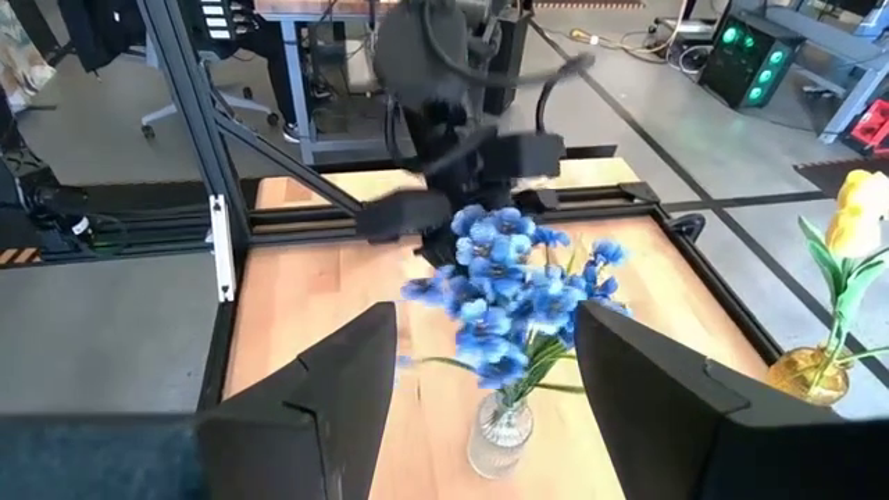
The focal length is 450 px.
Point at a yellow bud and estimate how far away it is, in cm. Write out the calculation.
Position in the image: (853, 229)
Opposite edges: (852, 206), (852, 257)
Span in the image = 257 - 206 = 51 px
Real span: about 4.4 cm
Depth = focal length * real span / span in the image = 450 * 4.4 / 51 = 38.8 cm
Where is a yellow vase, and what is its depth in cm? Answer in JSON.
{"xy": [792, 374], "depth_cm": 51.9}
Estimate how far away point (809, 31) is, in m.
2.88
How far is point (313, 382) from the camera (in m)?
0.07
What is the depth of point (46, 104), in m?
2.63
